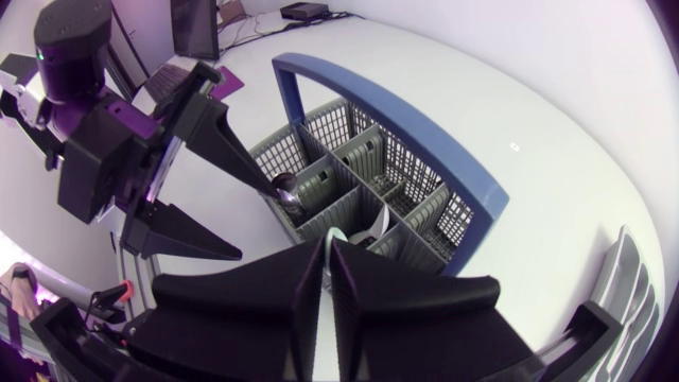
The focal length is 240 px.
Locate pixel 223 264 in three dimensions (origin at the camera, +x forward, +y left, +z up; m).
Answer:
(0.305, 0.151, -0.122)

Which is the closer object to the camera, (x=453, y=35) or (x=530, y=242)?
(x=530, y=242)

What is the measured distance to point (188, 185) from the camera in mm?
407

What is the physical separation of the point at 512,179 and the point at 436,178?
199 millimetres

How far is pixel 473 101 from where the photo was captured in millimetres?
422

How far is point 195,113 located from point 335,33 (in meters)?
0.759

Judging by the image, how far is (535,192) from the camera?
0.282 m

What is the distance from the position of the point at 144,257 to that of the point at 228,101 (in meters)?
0.509

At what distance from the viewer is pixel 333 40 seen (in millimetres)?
678

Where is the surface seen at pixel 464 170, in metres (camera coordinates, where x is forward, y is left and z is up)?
(0.091, -0.057, 0.004)

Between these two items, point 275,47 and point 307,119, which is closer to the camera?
point 307,119

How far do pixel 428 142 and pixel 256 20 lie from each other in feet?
4.425

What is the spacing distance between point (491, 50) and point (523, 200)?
17.89 inches

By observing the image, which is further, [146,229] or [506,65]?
[506,65]

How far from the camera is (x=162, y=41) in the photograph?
2837 millimetres

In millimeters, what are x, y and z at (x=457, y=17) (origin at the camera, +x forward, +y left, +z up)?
(497, -361, 455)

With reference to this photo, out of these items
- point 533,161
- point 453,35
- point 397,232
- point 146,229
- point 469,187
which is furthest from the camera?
point 453,35

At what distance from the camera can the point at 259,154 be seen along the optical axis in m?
0.259

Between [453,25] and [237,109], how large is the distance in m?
0.641

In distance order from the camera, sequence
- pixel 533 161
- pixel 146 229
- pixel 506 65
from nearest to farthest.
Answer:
pixel 146 229, pixel 533 161, pixel 506 65

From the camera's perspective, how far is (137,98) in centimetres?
81.2

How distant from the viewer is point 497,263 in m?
0.241

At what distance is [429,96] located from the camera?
44.7 centimetres
